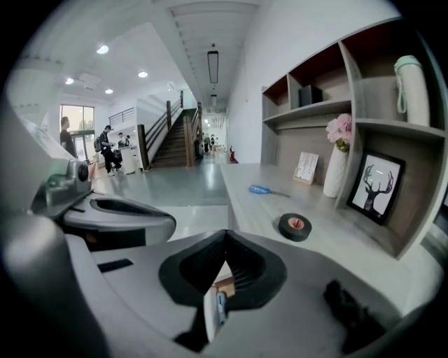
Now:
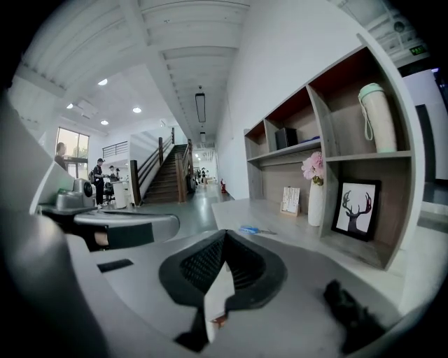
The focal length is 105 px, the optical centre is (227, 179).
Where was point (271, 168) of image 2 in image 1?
[289, 132]
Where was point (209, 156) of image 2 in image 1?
[219, 122]
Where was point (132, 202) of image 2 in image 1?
[141, 167]
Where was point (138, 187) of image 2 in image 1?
[146, 152]
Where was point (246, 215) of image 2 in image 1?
[257, 178]
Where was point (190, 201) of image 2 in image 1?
[198, 166]
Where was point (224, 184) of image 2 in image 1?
[233, 152]
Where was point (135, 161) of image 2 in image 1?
[142, 126]
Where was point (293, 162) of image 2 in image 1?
[315, 126]
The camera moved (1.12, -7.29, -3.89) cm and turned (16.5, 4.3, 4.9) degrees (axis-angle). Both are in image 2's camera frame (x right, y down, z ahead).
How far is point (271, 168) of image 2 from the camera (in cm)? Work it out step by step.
In image 1: (289, 132)
Lens distortion: too large to triangulate
Estimated depth: about 73.8 cm
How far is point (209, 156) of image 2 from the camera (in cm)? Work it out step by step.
In image 1: (219, 122)
Lens distortion: small
Corrected for the turn = (219, 122) rotated by (-16.5, -4.3, -4.9) degrees = (209, 157)
Disparity in y = 157 - 156 = 1 px, too small to triangulate
Estimated depth: about 430.2 cm
